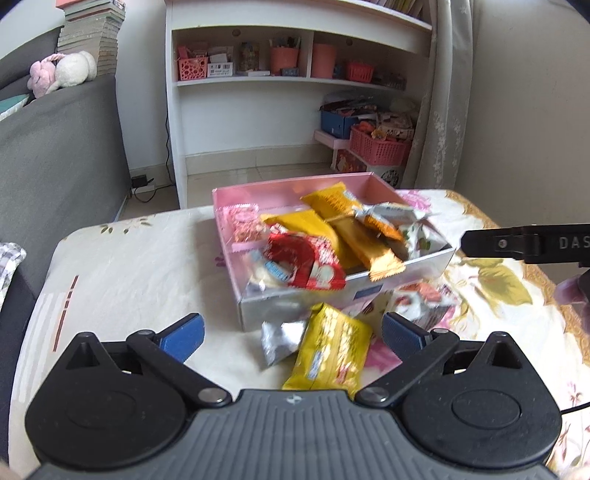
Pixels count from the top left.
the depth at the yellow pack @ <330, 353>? Approximately 19.9 cm.
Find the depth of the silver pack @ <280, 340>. Approximately 22.0 cm.
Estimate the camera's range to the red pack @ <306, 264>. Approximately 22.1 cm.
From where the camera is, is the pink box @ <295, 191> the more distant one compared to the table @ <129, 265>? Yes.
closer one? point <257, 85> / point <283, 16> Point <283, 16>.
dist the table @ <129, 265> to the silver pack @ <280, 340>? Approximately 20.7 cm.
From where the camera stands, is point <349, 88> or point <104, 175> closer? Point <104, 175>.
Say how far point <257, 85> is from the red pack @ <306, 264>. Approximately 106.9 cm.
